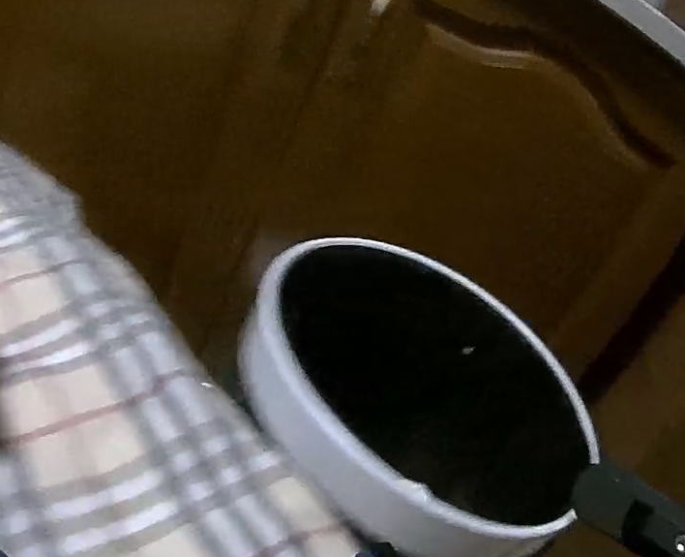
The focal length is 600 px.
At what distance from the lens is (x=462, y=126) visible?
626 millimetres

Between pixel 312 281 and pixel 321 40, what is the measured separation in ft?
1.216

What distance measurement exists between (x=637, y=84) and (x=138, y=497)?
2.032ft

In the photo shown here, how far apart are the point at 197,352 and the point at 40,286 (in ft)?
1.970

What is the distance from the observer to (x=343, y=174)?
67.2 cm

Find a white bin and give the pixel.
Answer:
(332, 441)

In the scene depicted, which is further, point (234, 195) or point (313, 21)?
point (234, 195)

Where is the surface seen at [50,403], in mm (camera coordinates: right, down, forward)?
(-105, 44, 195)

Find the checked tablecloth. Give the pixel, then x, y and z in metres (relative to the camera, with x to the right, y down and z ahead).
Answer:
[167,441], at (-0.062, 0.058, 0.203)

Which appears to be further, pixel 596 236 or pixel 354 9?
pixel 596 236

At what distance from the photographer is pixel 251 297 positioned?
30.10 inches

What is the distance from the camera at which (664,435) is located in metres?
0.629

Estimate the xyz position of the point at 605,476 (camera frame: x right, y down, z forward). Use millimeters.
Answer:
(84, 54, 166)

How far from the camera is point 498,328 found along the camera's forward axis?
379 mm

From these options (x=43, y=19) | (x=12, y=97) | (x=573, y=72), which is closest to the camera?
(x=573, y=72)

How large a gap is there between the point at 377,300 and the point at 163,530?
22.5cm

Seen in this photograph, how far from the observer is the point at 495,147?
2.066 ft

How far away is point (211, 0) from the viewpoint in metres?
0.598

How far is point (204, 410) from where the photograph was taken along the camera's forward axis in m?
0.213
